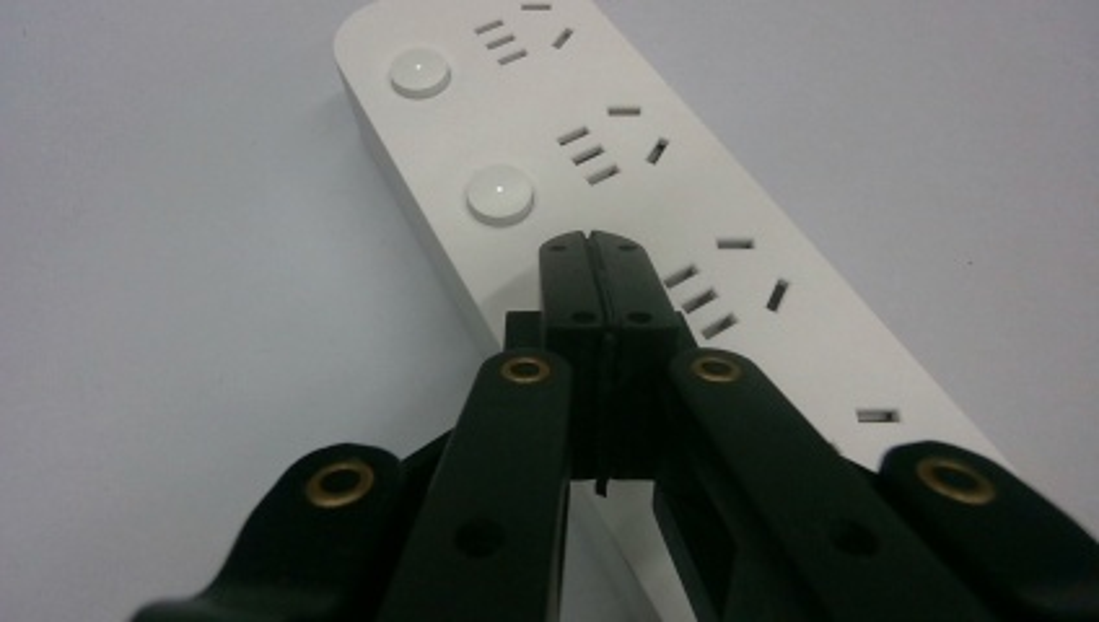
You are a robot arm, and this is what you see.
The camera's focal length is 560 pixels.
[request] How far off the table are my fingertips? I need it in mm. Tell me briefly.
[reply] The drop is 30 millimeters.
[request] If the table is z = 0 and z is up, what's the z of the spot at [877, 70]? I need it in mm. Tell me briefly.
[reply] It's 0 millimeters up.
